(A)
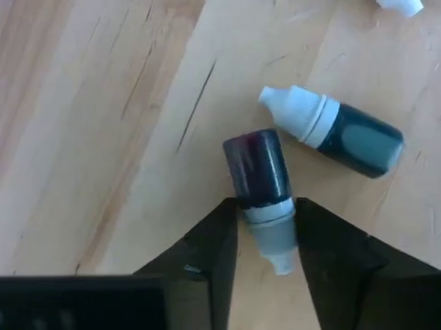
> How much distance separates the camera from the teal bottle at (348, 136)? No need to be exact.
About 9 cm.
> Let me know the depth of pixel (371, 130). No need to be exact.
About 9 cm from the camera.
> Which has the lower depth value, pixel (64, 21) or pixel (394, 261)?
Pixel (394, 261), by the look of it.
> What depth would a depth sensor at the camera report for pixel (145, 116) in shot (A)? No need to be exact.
Depth: 11 cm.
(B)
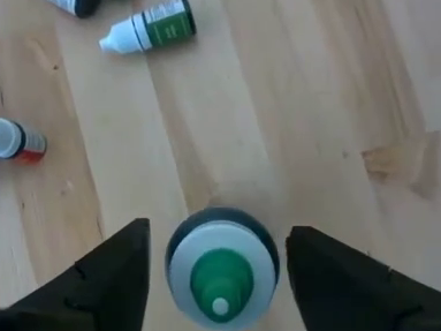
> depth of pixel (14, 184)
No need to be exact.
The depth is 19 cm.
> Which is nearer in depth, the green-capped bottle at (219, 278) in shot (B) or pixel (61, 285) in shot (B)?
Pixel (61, 285) in shot (B) is nearer the lens.
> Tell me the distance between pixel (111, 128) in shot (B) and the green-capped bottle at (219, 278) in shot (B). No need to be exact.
roughly 13 cm
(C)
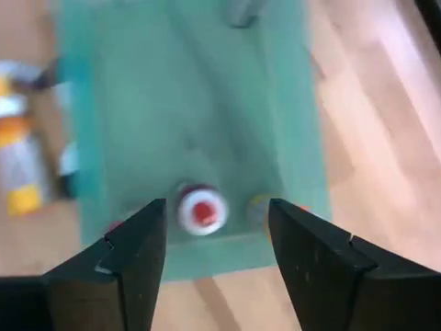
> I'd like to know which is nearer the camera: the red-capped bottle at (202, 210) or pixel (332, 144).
the red-capped bottle at (202, 210)
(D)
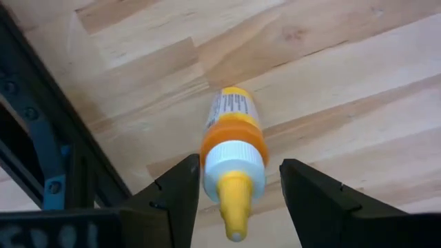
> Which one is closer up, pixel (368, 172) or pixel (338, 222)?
Pixel (338, 222) is closer.
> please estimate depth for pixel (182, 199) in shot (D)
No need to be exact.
It's roughly 7 cm from the lens.
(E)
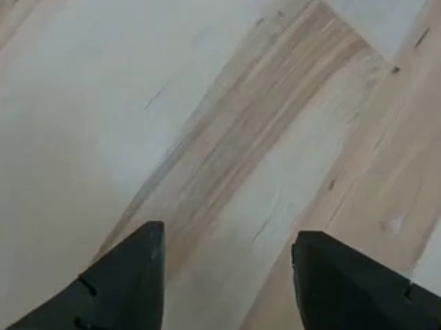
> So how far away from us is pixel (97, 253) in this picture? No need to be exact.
11 cm or so.
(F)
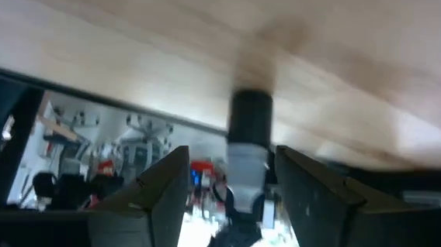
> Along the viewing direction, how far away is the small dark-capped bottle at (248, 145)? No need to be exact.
Around 10 cm.
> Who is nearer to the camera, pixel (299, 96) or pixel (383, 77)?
pixel (383, 77)
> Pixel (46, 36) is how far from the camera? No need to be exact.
About 9 cm.
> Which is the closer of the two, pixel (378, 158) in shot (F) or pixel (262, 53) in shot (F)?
Pixel (262, 53) in shot (F), it seems.
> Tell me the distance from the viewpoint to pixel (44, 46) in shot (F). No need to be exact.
It's roughly 9 cm from the lens.
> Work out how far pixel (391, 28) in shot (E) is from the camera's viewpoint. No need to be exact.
Its depth is about 15 cm.
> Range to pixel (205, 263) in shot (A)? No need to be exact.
Roughly 6 cm from the viewpoint.
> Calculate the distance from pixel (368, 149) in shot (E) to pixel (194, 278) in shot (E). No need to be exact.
Looks like 7 cm.
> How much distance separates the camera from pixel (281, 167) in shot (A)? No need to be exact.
Depth: 9 cm.
